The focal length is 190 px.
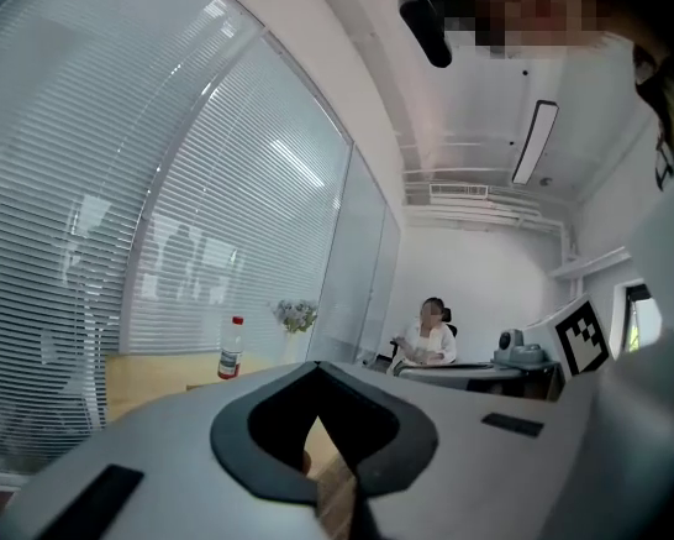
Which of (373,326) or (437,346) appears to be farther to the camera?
(373,326)

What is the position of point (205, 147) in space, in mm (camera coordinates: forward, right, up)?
(525, -480, 466)

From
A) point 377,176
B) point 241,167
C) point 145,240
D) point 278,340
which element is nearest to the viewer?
point 145,240

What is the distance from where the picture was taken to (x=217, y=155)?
22.58 inches

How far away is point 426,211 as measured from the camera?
9.510 feet

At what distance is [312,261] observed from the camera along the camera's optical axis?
1.164 meters

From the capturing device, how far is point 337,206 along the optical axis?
1337 millimetres

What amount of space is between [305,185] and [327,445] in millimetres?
1162

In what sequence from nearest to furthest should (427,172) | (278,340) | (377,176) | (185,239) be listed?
(185,239) → (278,340) → (377,176) → (427,172)

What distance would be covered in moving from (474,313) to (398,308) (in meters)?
1.231

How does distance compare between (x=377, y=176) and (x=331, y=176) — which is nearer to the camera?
(x=331, y=176)

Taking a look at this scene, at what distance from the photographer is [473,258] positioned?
2.774m

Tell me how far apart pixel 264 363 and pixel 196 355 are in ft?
1.051

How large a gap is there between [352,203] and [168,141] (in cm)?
130.6

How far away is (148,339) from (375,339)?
2639 millimetres

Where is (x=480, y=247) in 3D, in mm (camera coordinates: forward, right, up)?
(2774, 2431, 376)

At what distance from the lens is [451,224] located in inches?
119.06

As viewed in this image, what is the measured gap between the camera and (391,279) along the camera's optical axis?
9.441 ft

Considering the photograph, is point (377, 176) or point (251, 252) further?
point (377, 176)

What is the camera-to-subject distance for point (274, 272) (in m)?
0.908

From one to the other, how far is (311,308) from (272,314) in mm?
455

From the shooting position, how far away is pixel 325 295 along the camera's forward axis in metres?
1.312

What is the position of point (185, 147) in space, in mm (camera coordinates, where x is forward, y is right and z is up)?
(463, -519, 439)
